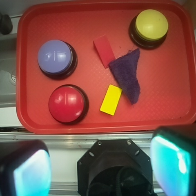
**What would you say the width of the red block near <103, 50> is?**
Somewhere near 3.1 centimeters.

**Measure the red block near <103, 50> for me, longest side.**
Around 5.7 centimeters long.

